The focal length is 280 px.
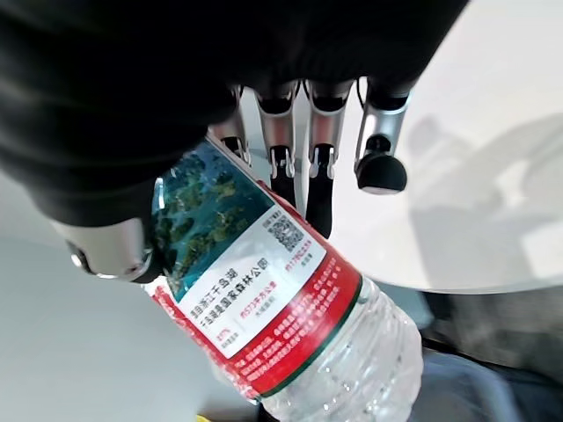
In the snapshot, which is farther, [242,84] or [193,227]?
[193,227]

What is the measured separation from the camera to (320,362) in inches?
3.12

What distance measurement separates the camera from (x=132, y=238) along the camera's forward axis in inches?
2.88

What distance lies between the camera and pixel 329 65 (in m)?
0.066

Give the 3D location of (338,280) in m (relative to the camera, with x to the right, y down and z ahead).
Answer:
(0.022, 0.018, 0.087)

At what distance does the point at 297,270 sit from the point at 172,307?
0.039 m

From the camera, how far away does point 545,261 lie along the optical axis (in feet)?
0.519

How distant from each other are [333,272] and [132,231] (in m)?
0.060

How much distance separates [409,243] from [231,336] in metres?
0.223

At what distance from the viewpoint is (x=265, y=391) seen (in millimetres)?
81

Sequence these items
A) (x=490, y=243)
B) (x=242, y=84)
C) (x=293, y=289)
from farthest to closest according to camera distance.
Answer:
1. (x=490, y=243)
2. (x=293, y=289)
3. (x=242, y=84)

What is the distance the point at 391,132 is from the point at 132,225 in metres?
0.099

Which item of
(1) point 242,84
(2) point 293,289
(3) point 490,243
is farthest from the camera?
(3) point 490,243

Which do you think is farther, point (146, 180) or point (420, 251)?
point (420, 251)

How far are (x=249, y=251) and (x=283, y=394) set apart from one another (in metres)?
0.042

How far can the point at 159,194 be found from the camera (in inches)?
3.28

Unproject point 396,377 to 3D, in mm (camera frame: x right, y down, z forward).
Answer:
(40, 49, 88)

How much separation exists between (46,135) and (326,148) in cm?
11.7

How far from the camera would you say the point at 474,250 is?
0.198 meters

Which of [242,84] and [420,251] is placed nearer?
[242,84]

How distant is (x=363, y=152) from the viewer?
113mm

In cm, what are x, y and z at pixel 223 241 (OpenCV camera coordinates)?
(-1.3, 0.5, 8.1)

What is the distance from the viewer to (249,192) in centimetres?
8.7
